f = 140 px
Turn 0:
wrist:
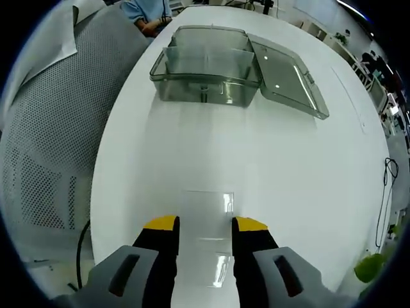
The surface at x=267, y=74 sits 5.7 inches from the camera.
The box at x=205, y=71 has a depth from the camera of 6.5 inches.
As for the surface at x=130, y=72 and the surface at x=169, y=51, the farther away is the surface at x=130, y=72.
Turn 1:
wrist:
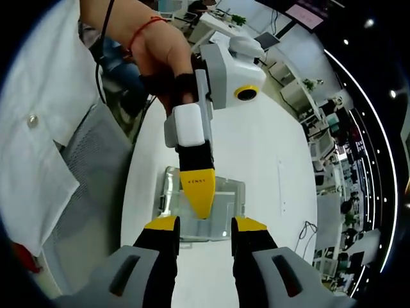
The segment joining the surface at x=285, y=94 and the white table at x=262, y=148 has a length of 149.9 inches.
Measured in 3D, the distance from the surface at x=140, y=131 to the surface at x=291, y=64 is 219.8 inches.
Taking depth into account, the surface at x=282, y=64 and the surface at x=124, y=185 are 203.0 inches apart.
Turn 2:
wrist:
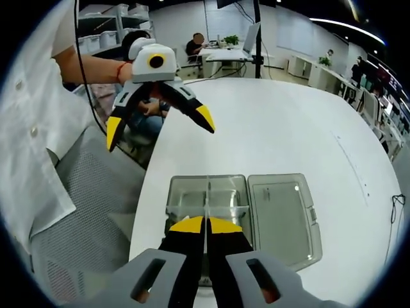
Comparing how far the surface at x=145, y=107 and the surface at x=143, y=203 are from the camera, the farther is the surface at x=145, y=107.
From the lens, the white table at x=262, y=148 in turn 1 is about 21.2 inches away.
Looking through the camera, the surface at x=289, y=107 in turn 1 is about 131.2 inches away.
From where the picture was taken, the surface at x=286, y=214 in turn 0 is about 4.8 inches away.
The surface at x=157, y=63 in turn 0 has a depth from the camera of 4.7 inches.
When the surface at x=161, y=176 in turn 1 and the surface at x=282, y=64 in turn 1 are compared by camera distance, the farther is the surface at x=282, y=64 in turn 1.
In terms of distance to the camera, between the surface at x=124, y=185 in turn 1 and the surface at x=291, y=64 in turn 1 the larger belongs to the surface at x=291, y=64 in turn 1.
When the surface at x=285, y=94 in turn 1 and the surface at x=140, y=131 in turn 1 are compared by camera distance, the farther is the surface at x=285, y=94 in turn 1.
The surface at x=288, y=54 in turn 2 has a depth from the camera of 118.1 inches.
